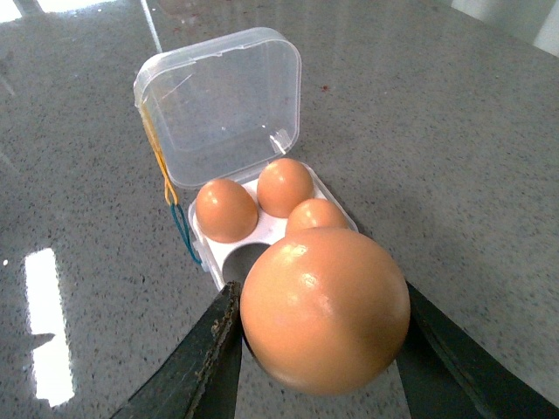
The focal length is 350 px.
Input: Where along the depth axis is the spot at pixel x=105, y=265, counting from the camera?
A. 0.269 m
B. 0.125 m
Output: A. 0.269 m
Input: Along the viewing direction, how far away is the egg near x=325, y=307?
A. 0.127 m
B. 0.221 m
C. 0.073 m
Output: C. 0.073 m
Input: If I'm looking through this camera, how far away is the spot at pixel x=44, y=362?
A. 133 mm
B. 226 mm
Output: B. 226 mm
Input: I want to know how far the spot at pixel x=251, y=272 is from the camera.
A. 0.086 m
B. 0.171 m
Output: A. 0.086 m
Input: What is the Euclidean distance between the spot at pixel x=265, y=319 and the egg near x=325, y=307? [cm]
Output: 1.4 cm.
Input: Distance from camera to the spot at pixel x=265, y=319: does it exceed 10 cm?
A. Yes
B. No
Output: B. No
